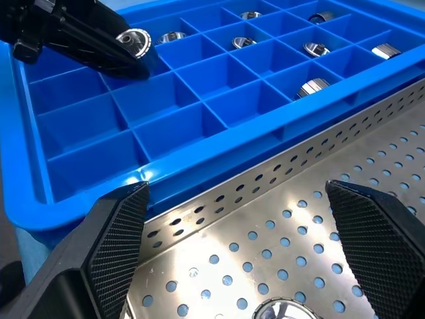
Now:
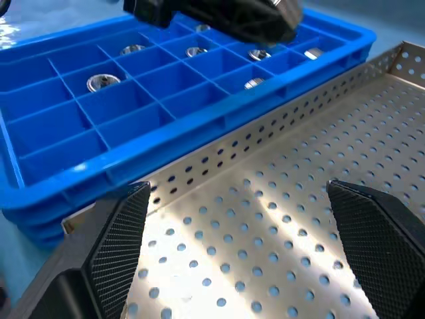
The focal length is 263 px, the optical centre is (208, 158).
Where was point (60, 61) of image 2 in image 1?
hidden
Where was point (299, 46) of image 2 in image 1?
[366, 40]
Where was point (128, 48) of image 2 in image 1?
[166, 35]
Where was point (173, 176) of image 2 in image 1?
[222, 196]
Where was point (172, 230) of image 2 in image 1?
[215, 257]
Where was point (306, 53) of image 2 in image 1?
[375, 50]
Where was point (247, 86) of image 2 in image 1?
[306, 88]
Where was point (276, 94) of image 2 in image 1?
[344, 100]
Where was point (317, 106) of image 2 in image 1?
[387, 114]
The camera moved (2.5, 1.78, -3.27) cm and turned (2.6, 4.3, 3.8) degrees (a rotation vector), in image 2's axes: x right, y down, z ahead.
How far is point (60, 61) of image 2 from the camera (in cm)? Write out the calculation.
Same point in image 1: hidden, so can't triangulate
Depth by eye ≈ 31.4 cm
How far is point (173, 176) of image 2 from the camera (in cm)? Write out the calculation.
Same point in image 1: (222, 196)
Lens distortion: small
With the camera's turn undone = (222, 196) rotated by (-2.6, -4.3, -3.8) degrees = (205, 208)
Disparity in x = 205 - 173 = 32 px
Pixels from centre = 205 - 208 = -3 px
Depth = (focal length · move right - pixels from centre · move ahead) / disparity = (263 · 2.5 - (-3) · (-3.27)) / 32 = (657.5 - 9.81) / 32 = 647.69 / 32 = 20.2 cm
